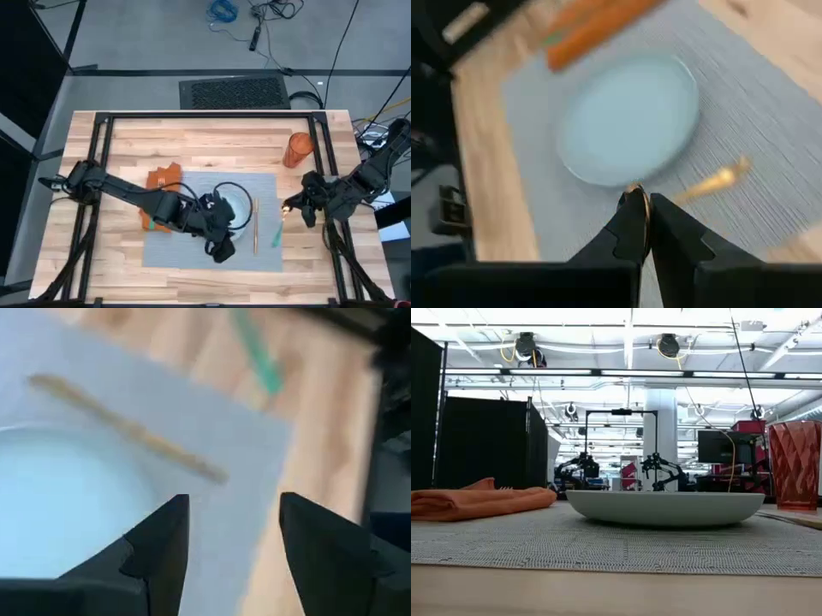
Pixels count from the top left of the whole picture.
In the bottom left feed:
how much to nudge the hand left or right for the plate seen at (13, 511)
Approximately 16.9 cm to the left.

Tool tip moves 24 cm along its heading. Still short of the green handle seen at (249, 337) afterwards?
Yes

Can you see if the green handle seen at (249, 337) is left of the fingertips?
No

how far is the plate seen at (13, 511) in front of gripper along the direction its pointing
About 14.9 cm, forward only.

